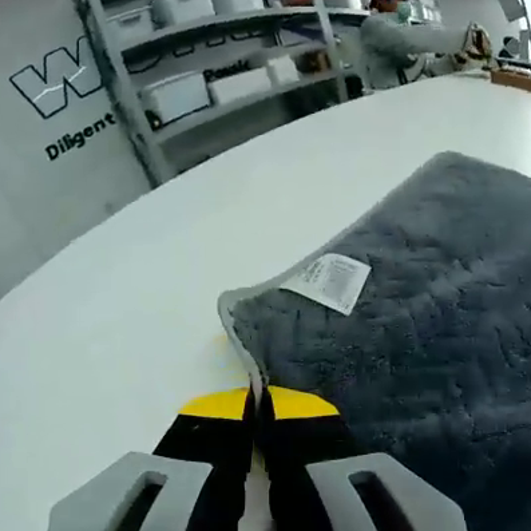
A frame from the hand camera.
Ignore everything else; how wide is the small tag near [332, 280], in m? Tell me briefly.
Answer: In reality, the small tag near [332, 280] is 0.03 m wide.
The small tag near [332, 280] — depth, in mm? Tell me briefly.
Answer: In camera coordinates, the small tag near [332, 280] has a depth of 152 mm.
